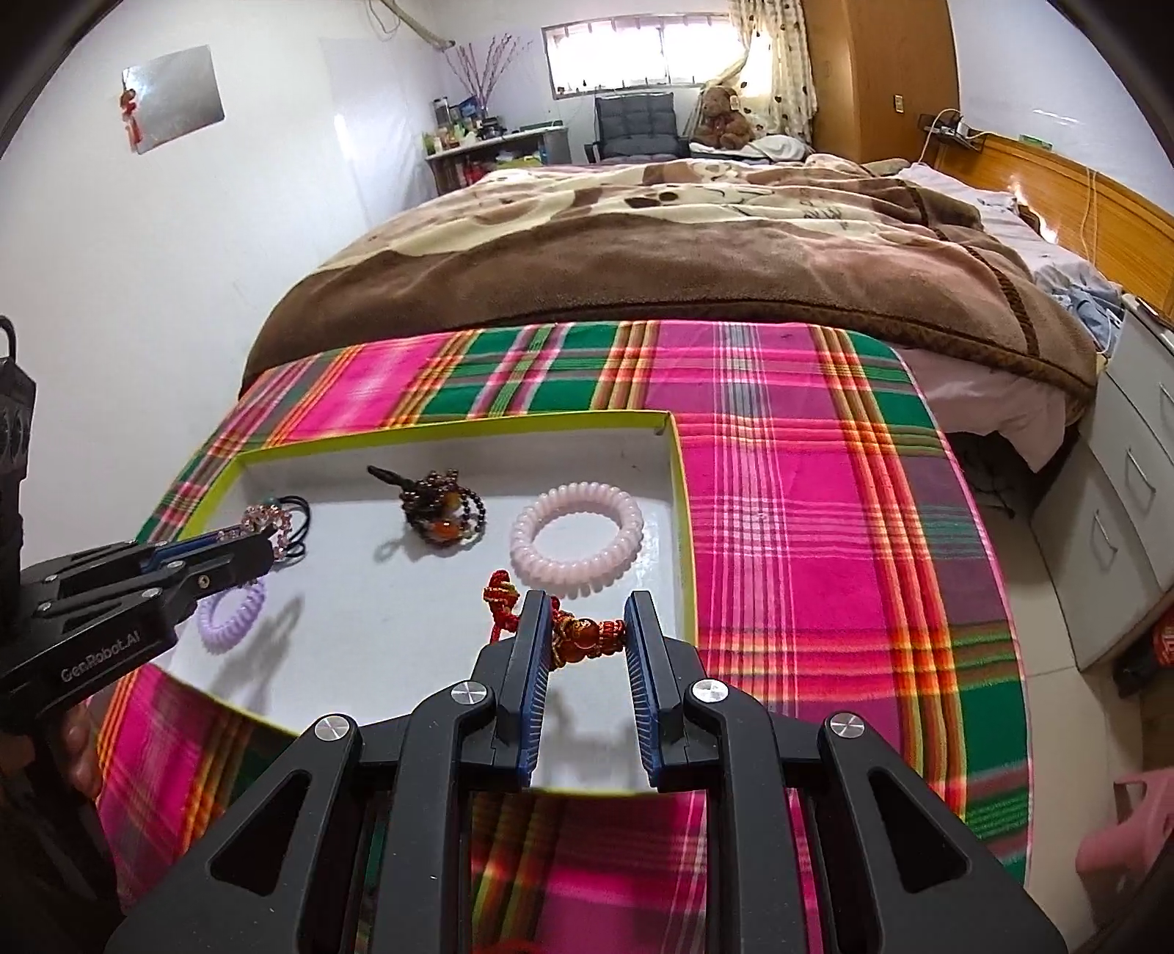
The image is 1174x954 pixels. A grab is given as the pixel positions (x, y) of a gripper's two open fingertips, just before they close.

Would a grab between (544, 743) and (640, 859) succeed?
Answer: Yes

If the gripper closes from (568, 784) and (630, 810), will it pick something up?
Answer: No

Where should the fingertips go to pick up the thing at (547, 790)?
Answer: [[595, 837], [598, 761]]

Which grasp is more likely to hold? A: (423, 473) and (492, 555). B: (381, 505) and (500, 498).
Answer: B

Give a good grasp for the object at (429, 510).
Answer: [[367, 523], [503, 492]]

